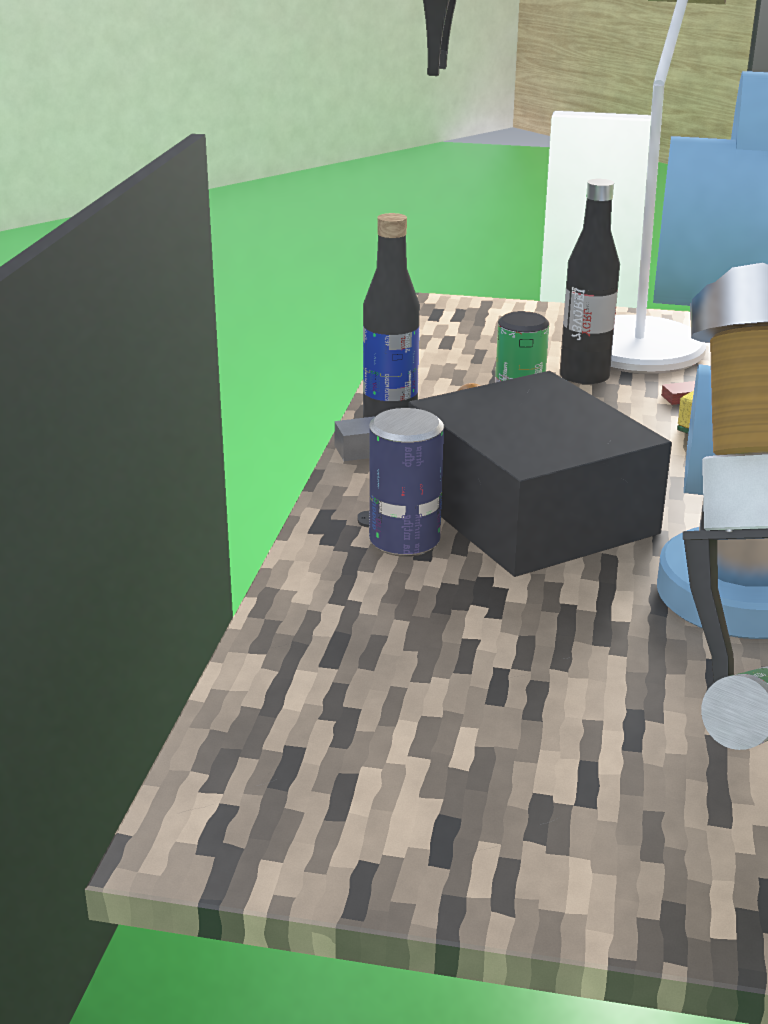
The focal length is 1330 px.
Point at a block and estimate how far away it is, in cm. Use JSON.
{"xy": [352, 438], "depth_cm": 137.1}
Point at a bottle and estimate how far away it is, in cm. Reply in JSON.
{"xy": [390, 324], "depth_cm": 137.8}
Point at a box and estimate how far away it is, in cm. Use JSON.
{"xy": [546, 471], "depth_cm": 114.9}
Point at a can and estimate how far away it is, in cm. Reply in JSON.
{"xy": [405, 481], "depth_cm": 116.9}
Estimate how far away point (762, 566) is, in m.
1.093
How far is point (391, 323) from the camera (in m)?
1.377
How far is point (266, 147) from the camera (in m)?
5.167
